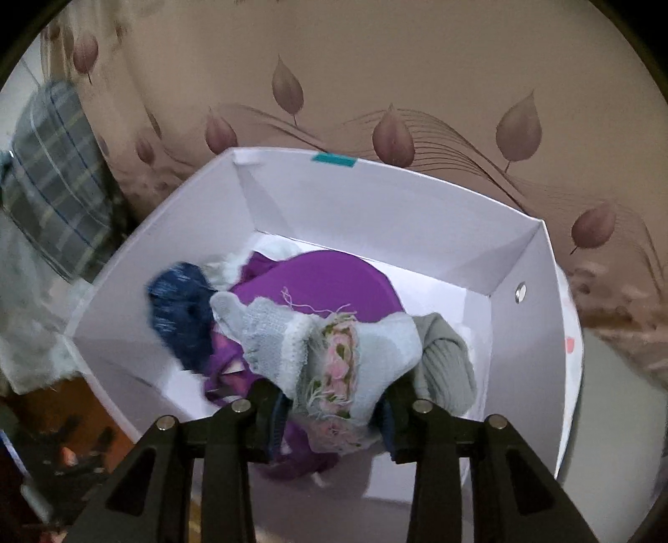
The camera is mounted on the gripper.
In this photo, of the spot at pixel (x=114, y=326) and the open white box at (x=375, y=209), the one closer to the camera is the spot at pixel (x=114, y=326).
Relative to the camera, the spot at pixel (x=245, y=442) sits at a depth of sixty-four millimetres.
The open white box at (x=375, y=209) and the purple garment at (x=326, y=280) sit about ninety-two millimetres from each other.
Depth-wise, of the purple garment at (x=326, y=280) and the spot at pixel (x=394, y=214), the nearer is the purple garment at (x=326, y=280).
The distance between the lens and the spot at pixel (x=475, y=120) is two hundred millimetres.
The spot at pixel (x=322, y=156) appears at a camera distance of one hundred ninety-two millimetres.
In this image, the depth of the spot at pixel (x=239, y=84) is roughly two hundred seventy-one millimetres.
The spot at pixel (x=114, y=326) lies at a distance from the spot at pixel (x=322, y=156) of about two hundred sixteen millimetres.
